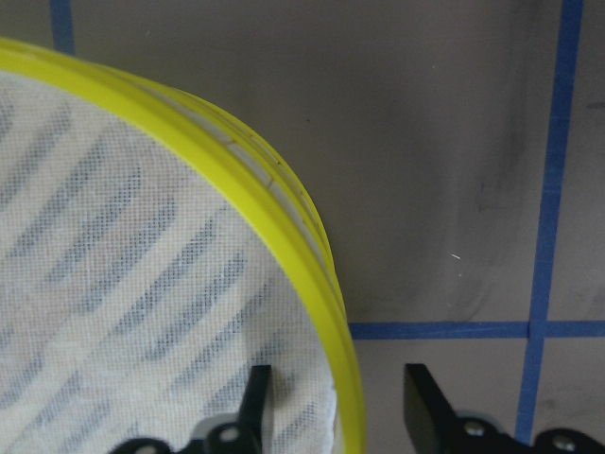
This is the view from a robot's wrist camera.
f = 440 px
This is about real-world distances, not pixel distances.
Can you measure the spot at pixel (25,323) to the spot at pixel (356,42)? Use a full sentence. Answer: The spot at pixel (25,323) and the spot at pixel (356,42) sit about 7.0 in from each other.
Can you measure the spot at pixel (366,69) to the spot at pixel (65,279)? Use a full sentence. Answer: The spot at pixel (366,69) and the spot at pixel (65,279) sit about 6.2 in from each other.
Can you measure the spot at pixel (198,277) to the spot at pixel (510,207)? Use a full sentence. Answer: The spot at pixel (198,277) and the spot at pixel (510,207) sit about 6.4 in from each other.
